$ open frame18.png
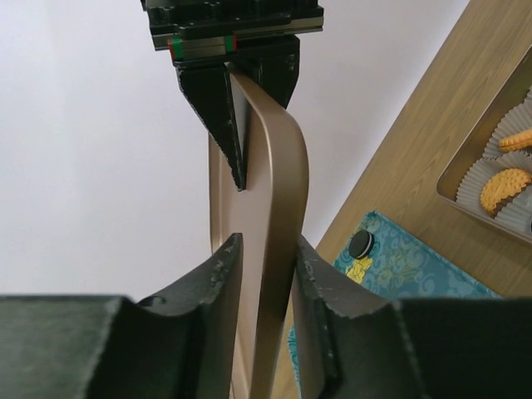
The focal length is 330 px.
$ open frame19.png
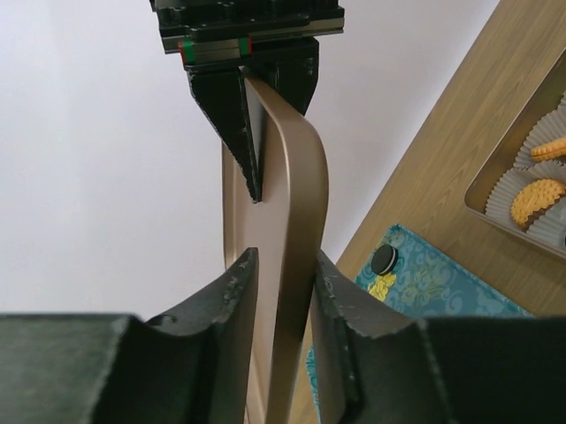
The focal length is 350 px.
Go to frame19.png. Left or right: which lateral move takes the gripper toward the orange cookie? Right
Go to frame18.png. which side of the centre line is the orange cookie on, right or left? Right
